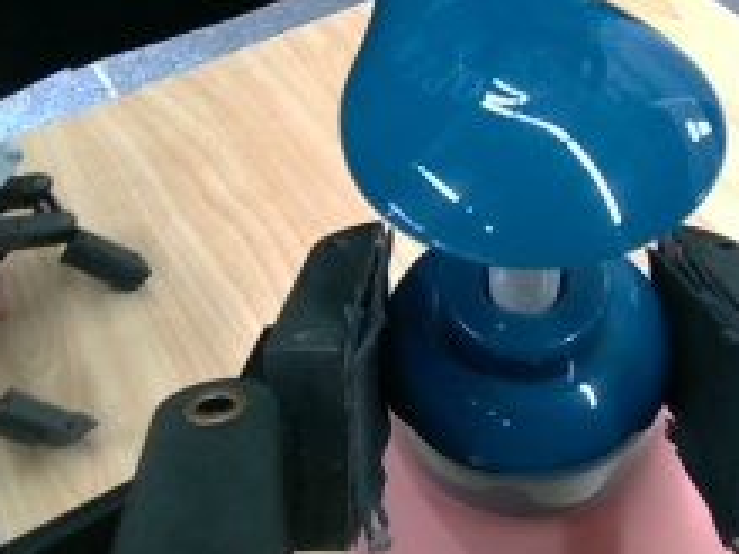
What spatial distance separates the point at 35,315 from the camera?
0.403 meters

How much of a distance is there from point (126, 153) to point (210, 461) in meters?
0.440

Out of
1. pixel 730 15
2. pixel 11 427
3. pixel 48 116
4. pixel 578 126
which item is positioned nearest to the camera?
pixel 578 126

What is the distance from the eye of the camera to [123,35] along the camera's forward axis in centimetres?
120.3

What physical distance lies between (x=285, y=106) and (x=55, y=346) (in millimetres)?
200

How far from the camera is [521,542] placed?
0.087 meters

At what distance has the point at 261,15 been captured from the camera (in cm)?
162.5

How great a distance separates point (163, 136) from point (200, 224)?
0.083 metres

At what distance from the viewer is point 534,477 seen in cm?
7.6

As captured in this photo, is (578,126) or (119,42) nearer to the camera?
(578,126)

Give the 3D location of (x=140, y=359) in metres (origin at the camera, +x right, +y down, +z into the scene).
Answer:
(-0.111, 0.040, 0.379)

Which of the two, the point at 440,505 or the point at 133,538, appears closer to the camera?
the point at 133,538

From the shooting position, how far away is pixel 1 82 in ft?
3.795

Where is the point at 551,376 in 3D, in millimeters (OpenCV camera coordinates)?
(18, 10, 73)

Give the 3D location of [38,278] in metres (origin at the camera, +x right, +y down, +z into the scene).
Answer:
(-0.176, 0.000, 0.418)

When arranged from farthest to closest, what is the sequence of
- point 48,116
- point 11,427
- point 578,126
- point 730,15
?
1. point 48,116
2. point 730,15
3. point 11,427
4. point 578,126

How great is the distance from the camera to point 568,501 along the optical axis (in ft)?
0.271

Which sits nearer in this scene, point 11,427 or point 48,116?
point 11,427

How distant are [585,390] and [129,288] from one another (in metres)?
0.357

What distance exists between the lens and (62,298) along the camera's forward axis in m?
0.408

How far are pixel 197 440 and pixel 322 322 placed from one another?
18 mm

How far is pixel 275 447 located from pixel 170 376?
1.057ft

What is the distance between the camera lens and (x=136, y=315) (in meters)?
0.395
